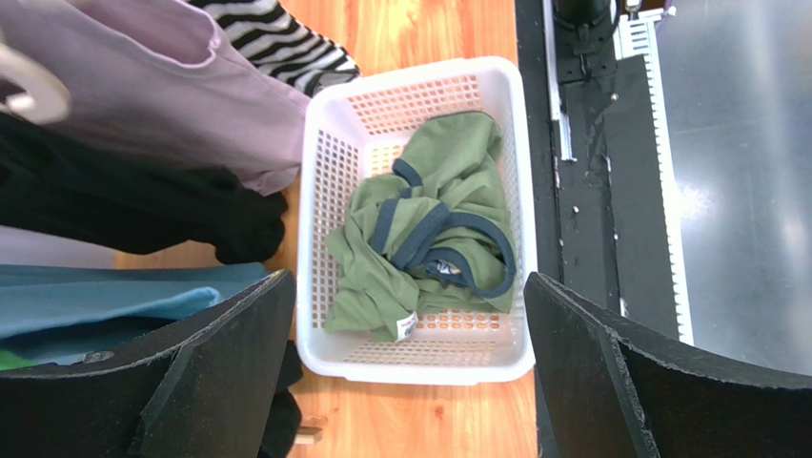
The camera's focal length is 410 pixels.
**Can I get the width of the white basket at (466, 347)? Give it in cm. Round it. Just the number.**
27

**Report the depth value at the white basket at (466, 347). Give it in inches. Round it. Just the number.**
19

